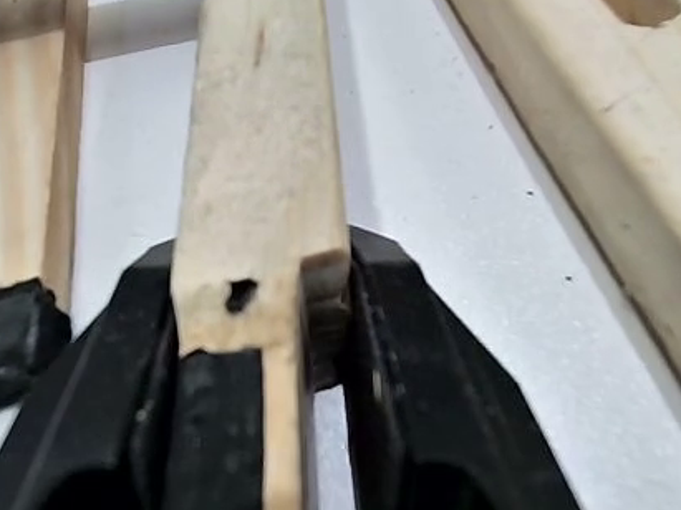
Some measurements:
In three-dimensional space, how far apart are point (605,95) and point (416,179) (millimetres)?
approx. 39 millimetres
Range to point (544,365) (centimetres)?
approx. 9.1 centimetres
